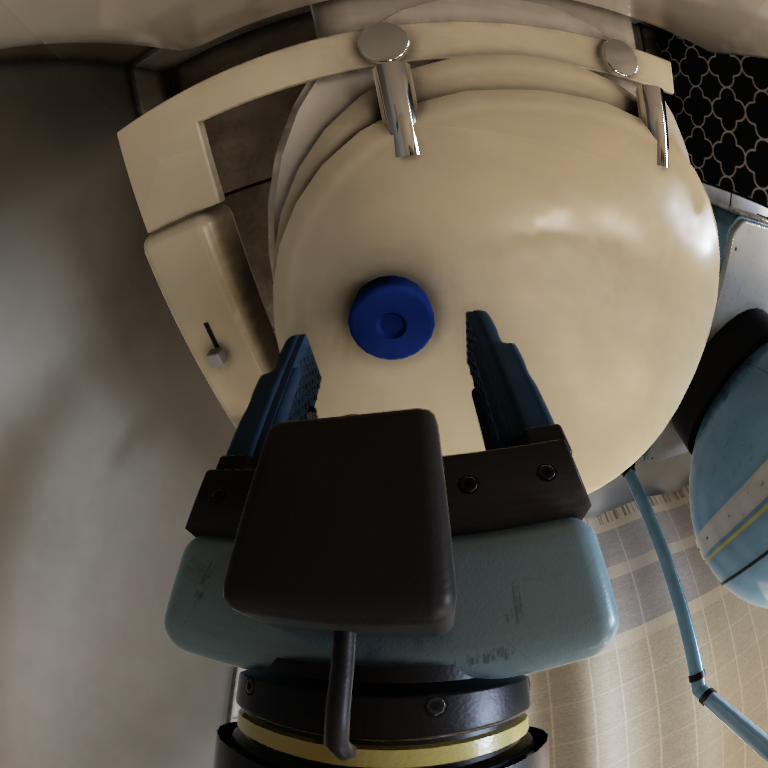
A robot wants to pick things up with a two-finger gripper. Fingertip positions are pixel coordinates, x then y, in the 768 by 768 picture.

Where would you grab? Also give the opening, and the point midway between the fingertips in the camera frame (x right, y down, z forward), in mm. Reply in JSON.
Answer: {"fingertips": [[330, 313], [452, 315]], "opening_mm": 67, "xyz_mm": [4, -38, 178]}

